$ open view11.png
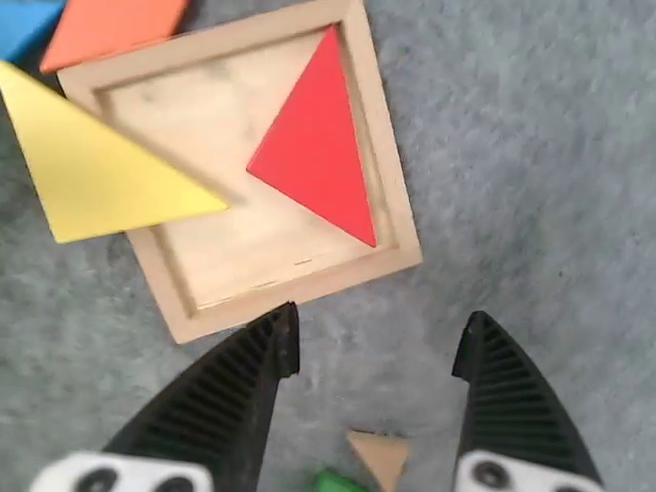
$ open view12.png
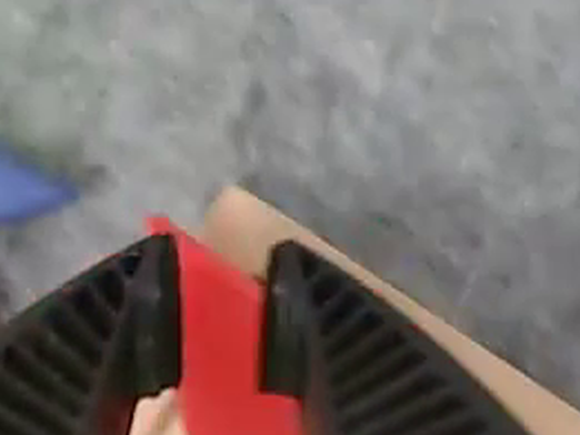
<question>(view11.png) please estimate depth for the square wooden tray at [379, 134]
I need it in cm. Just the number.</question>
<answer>21.3</answer>
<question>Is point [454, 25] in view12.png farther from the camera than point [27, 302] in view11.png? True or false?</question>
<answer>false</answer>
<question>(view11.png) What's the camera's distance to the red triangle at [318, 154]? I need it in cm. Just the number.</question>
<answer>20.7</answer>
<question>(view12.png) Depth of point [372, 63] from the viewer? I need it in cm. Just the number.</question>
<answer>16.2</answer>
